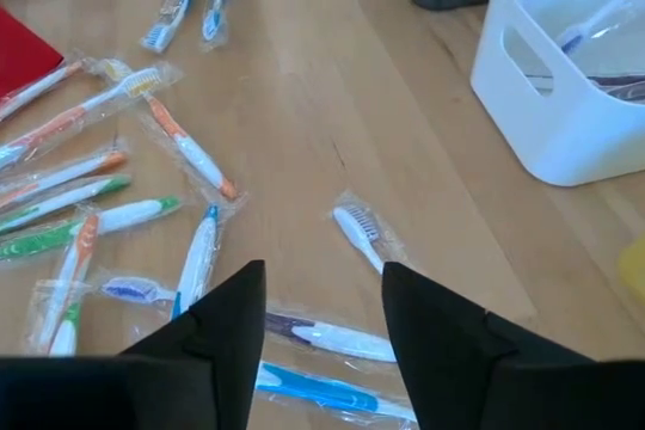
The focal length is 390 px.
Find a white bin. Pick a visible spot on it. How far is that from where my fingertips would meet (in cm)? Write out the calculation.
Where the fingertips would meet: pixel (329, 279), depth ≈ 10.9 cm
White bin: pixel (584, 136), depth ≈ 21.3 cm
Ahead = object depth − fingertip depth = 21.3 − 10.9 = 10.4 cm
Right of the fingertips ≈ 15.1 cm
Down from the fingertips ≈ -6.1 cm
Total distance = √(ahead² + right² + down²) = √(10.4² + 15.1² + (-6.1)²) = 19.3 cm
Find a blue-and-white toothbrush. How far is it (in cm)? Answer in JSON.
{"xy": [339, 395], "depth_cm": 19.3}
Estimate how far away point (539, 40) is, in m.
0.219
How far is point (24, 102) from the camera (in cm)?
32.8
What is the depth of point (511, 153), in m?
0.275
